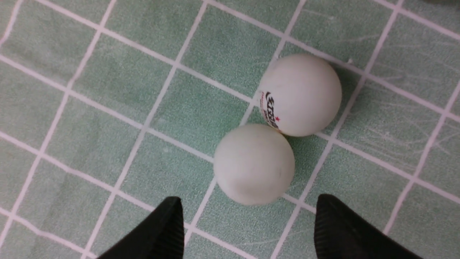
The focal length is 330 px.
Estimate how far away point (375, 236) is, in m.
0.085
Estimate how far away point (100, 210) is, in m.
0.188
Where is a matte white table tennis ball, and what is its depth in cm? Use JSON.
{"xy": [254, 162], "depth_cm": 15.4}
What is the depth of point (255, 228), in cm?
18.4
